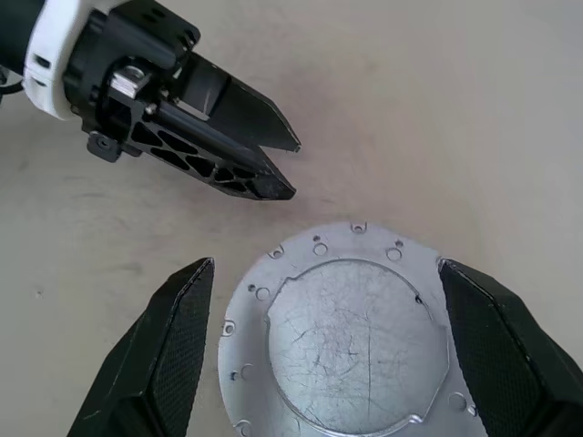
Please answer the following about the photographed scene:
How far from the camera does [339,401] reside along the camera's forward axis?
0.354 ft

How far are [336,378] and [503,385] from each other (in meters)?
0.051

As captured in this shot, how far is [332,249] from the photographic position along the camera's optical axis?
0.127 meters

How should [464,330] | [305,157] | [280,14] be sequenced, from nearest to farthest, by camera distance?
[464,330]
[305,157]
[280,14]

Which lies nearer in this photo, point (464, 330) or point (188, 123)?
point (464, 330)

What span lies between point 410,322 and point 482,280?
1.27 inches

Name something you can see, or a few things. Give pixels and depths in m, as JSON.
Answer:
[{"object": "round scratched grey motor housing", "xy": [351, 336], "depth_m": 0.115}]

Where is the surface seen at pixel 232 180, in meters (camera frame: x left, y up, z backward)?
(0.024, 0.016, -0.159)

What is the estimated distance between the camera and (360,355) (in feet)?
0.369

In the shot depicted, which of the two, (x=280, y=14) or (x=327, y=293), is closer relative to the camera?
(x=327, y=293)

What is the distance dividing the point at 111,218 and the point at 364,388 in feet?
0.495

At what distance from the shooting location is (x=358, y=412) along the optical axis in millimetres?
106

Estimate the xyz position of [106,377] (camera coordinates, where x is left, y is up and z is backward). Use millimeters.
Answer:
(32, -28, -63)

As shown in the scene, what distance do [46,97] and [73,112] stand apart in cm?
1.2

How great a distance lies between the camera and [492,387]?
75 mm

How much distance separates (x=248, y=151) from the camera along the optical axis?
0.495 ft

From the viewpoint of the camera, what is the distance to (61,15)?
0.127 meters

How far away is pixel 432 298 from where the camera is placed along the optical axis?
0.368ft
